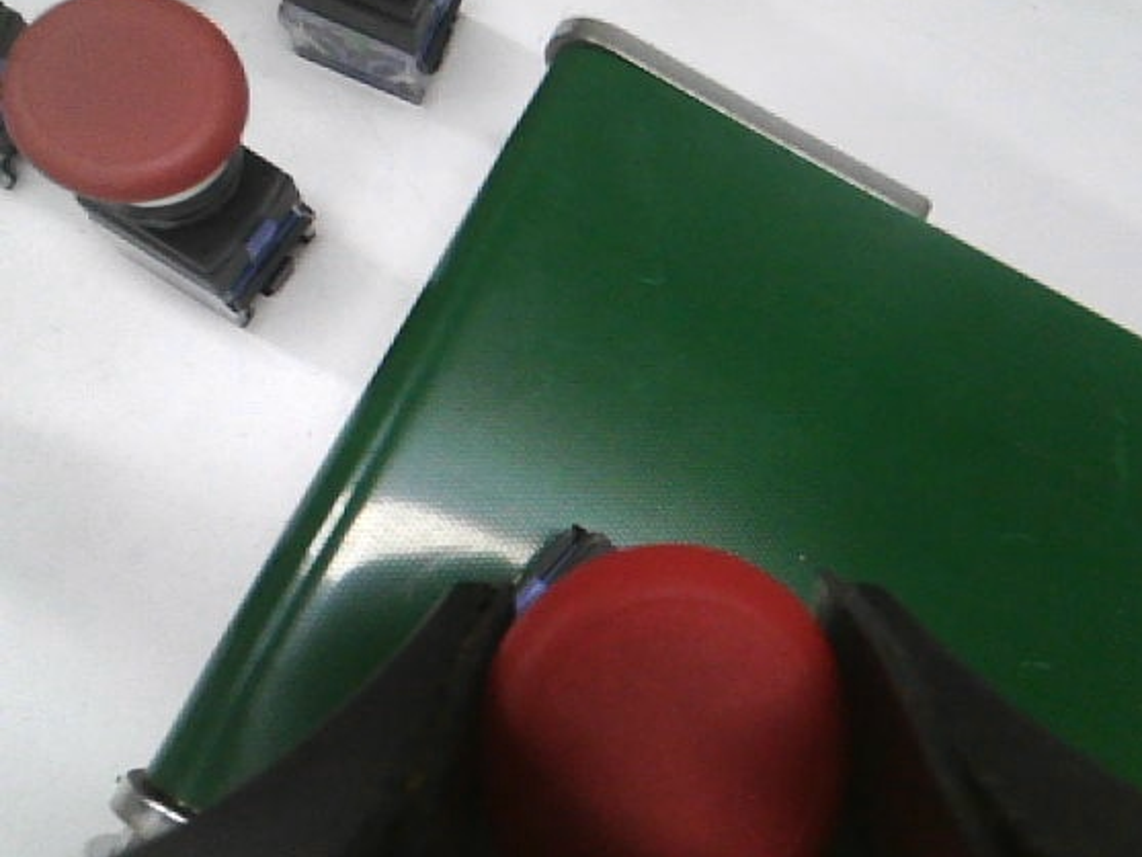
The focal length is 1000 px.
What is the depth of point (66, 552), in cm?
22.0
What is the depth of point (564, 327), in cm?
18.2
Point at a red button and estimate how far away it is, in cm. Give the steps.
Location: (667, 741)
Opposite edges: (484, 748), (843, 748)
Apparent span = 843 - 484 = 359 px
Real span: about 3.8 cm
Depth = focal length * real span / apparent span = 1000 * 3.8 / 359 = 10.6 cm
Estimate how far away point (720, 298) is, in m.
0.188
